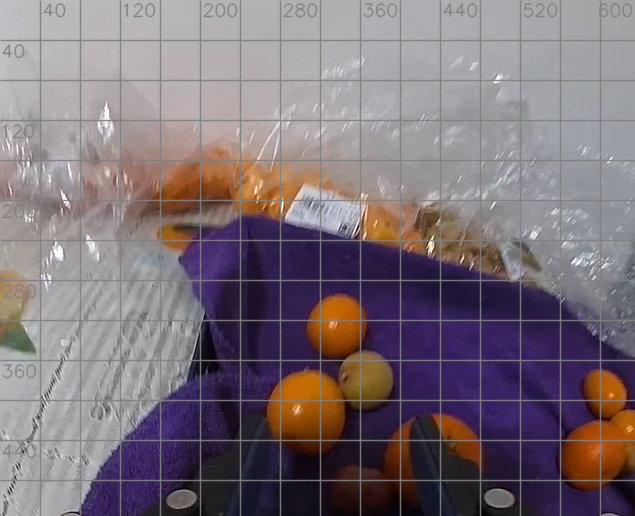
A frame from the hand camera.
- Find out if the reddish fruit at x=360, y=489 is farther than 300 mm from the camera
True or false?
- false
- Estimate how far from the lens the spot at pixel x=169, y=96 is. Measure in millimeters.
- About 366 mm from the camera.
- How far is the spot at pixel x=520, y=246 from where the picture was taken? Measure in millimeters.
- Roughly 315 mm.
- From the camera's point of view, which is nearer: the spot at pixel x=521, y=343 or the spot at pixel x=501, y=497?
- the spot at pixel x=501, y=497
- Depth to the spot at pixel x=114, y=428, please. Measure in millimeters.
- The camera is 140 mm from the spot at pixel x=114, y=428.
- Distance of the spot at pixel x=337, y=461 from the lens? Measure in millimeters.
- Close to 152 mm.
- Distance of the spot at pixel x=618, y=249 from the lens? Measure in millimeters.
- Estimated at 296 mm.
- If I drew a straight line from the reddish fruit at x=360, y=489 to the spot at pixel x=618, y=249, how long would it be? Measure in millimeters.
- It's about 338 mm.
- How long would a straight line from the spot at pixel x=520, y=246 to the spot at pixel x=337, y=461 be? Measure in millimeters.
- It comes to 257 mm.
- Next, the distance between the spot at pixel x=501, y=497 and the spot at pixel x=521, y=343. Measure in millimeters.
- roughly 240 mm
